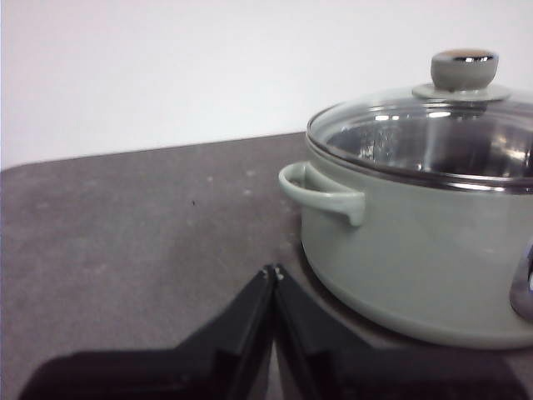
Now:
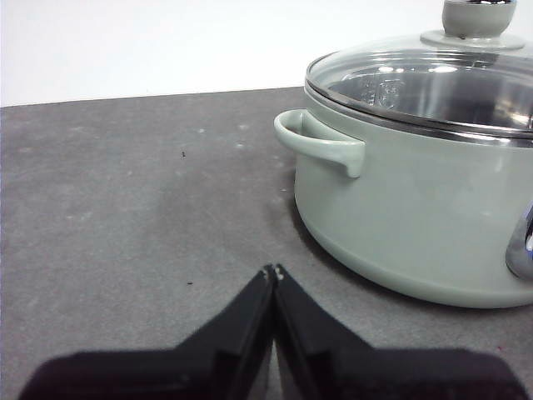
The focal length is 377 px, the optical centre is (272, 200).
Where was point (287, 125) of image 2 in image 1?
[291, 178]
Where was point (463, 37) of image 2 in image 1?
[452, 90]
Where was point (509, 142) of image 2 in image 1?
[503, 190]
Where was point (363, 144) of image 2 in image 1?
[363, 195]
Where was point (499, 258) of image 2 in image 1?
[504, 299]
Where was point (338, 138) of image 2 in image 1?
[339, 190]
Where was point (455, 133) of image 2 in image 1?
[450, 184]
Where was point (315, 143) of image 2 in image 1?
[317, 196]
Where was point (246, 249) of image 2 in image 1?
hidden
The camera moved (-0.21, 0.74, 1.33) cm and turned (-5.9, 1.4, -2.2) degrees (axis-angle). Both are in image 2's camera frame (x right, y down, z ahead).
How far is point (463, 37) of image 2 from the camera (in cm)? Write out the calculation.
Same point in image 1: (452, 90)
Lens distortion: small
With the camera's turn undone = (452, 90) rotated by (5.9, -1.4, 2.2) degrees = (452, 55)
Parallax in y = 55 - 37 = 18 px
Pixels from centre = 55 - 200 = -145 px
Depth = (focal length * move down - pixels from centre * move ahead) / parallax = (377 * 0.74 - (-145) * 1.33) / 18 = (278.98 - (-192.85)) / 18 = 471.83 / 18 = 26.2 cm
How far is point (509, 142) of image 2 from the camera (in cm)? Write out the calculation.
Same point in image 1: (503, 190)
Lens distortion: small
With the camera's turn undone = (503, 190) rotated by (5.9, -1.4, 2.2) degrees = (493, 160)
Parallax in y = 160 - 142 = 18 px
Pixels from centre = 160 - 200 = -40 px
Depth = (focal length * move down - pixels from centre * move ahead) / parallax = (377 * 0.74 - (-40) * 1.33) / 18 = (278.98 - (-53.2)) / 18 = 332.18 / 18 = 18.5 cm
